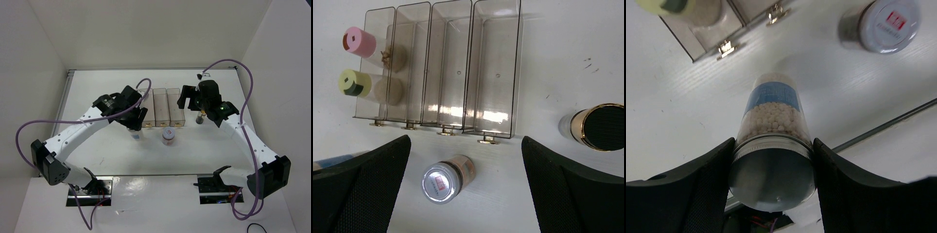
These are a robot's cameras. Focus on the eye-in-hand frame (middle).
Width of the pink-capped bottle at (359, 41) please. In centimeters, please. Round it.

I'd put it at 5cm.

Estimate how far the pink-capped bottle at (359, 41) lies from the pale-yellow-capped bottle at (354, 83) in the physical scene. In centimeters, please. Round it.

Approximately 7cm.

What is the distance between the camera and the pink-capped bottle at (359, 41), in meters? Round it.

0.33m or so.

